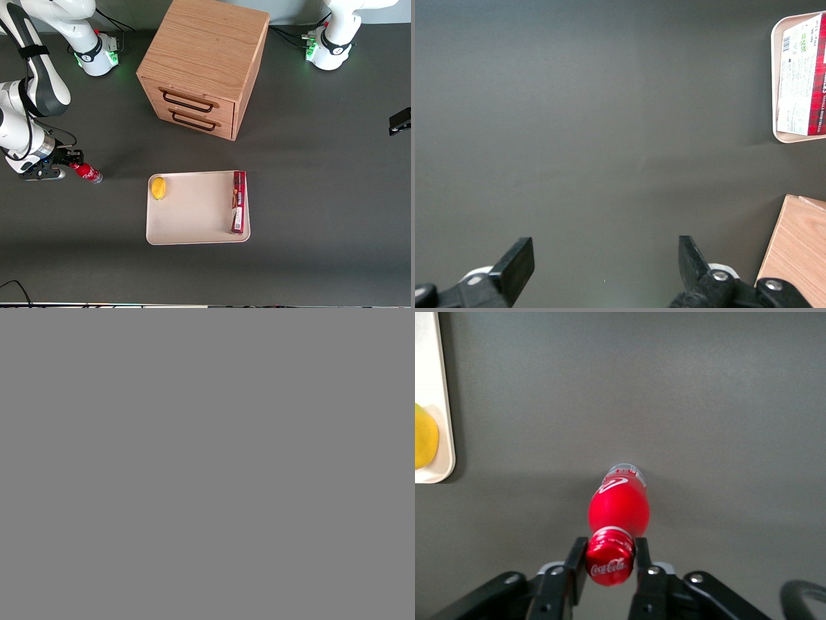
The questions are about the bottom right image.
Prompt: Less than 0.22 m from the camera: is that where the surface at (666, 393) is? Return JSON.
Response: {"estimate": false}

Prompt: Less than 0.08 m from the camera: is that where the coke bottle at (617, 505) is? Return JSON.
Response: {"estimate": false}

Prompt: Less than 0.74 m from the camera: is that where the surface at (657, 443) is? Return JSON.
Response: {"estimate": true}

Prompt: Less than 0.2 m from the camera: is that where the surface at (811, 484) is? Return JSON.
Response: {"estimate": false}

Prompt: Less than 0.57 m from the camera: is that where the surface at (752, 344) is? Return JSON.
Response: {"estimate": true}

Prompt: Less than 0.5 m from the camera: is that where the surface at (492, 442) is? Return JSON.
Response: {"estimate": true}

